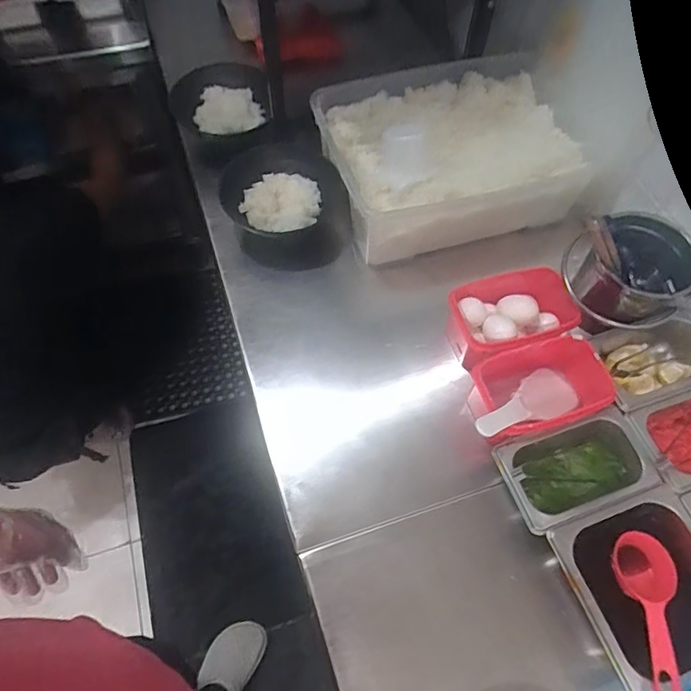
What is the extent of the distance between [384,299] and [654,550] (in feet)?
1.504

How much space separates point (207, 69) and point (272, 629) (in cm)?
122.5

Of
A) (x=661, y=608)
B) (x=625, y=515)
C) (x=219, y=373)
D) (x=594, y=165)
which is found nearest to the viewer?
(x=661, y=608)

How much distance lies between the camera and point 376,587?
590mm

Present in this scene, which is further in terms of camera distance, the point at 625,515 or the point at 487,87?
the point at 487,87

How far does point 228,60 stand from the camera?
0.947 metres

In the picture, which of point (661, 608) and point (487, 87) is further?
point (487, 87)

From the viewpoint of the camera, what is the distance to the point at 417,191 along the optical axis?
2.480 ft

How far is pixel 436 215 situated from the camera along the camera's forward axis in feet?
2.321

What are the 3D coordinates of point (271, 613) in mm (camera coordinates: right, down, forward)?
(-181, 657, 1258)

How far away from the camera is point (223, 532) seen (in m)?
1.319

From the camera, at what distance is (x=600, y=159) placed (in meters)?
0.780

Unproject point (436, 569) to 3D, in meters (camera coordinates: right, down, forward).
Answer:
(0.108, 0.266, 0.610)

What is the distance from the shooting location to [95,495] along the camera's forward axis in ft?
4.492

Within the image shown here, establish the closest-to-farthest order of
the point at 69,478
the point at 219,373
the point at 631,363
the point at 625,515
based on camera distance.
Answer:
1. the point at 625,515
2. the point at 631,363
3. the point at 69,478
4. the point at 219,373

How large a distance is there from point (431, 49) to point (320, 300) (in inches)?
22.20

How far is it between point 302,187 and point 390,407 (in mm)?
367

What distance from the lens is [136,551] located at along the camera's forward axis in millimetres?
1298

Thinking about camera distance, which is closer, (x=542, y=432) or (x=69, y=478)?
(x=542, y=432)

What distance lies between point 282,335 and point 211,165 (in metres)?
0.324

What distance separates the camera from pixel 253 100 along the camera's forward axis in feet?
2.957

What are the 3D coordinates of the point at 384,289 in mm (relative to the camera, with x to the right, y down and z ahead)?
(60, -85, 778)

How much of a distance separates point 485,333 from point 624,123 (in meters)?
0.377
